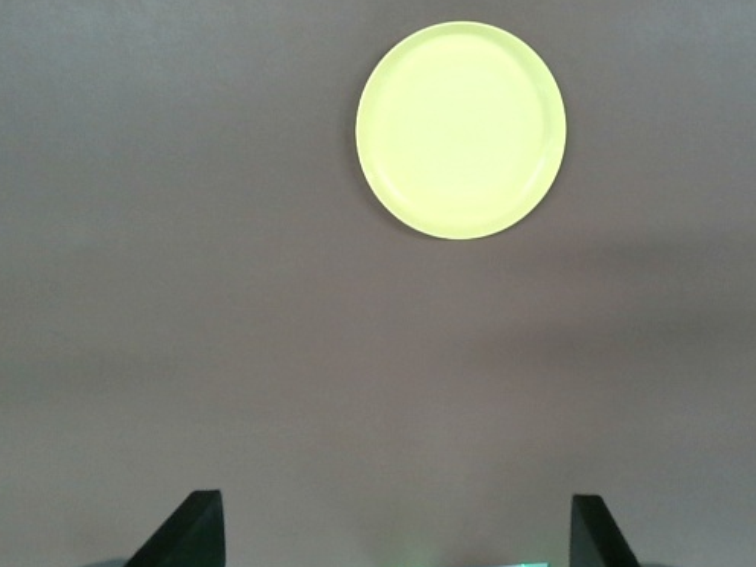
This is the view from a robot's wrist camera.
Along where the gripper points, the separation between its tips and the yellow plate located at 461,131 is 38 cm.
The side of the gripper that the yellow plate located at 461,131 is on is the right.
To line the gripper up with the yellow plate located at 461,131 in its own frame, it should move 3 cm right and 16 cm up.
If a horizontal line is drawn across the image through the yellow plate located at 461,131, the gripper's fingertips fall below it.
